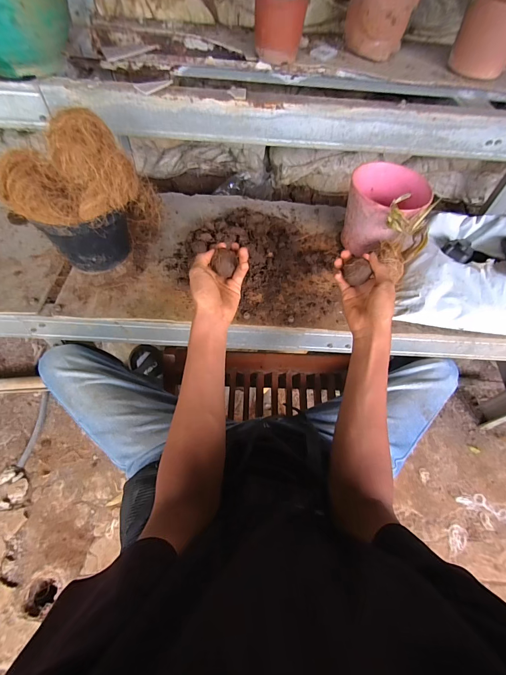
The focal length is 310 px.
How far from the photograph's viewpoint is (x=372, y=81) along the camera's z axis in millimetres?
668

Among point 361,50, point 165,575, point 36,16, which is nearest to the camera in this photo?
point 165,575

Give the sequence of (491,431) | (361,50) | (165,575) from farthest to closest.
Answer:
(491,431) → (361,50) → (165,575)

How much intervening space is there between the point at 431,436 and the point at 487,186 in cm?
90.5

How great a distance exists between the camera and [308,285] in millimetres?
652

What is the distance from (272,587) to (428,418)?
463 millimetres

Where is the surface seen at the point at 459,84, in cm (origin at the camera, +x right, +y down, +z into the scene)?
(43.6, -53.5, 66.4)

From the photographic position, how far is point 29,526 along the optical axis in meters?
0.90

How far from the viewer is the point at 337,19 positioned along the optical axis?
2.503 feet

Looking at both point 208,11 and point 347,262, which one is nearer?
point 347,262

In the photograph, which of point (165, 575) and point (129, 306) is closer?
point (165, 575)

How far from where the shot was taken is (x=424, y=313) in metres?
0.60

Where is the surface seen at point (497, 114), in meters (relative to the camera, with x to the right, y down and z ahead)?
(0.445, -0.406, 0.571)

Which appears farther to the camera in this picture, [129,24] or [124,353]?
[124,353]

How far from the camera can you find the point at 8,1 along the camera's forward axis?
448 millimetres

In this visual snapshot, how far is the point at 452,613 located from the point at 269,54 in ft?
2.92

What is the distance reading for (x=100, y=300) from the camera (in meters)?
0.60

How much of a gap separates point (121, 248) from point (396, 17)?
0.72 m

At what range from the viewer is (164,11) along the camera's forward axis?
773 millimetres

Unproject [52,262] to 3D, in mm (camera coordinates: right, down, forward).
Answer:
(-409, -152, 642)

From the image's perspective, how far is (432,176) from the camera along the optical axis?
1115 millimetres

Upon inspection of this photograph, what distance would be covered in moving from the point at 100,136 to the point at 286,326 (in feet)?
1.42

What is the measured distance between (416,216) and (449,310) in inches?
7.41
